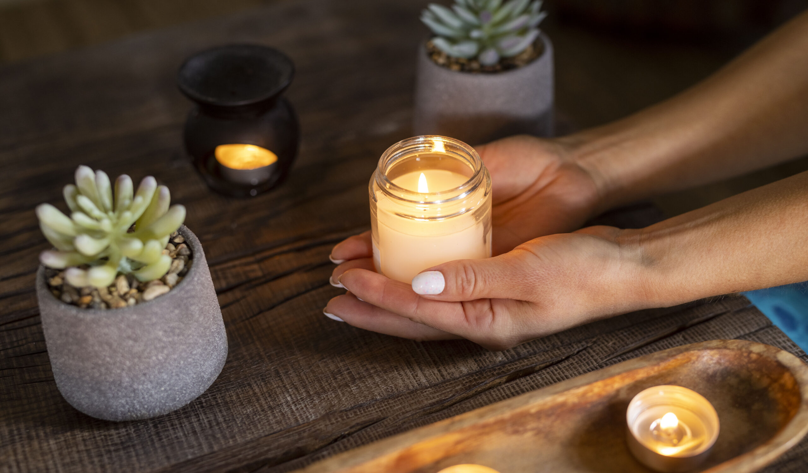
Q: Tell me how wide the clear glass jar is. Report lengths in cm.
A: 6.8 centimetres
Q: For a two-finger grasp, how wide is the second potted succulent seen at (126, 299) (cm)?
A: 8.1 centimetres
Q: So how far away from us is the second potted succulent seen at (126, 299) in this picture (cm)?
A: 46.3 centimetres
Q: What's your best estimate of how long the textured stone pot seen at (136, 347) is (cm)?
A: 8.5 centimetres
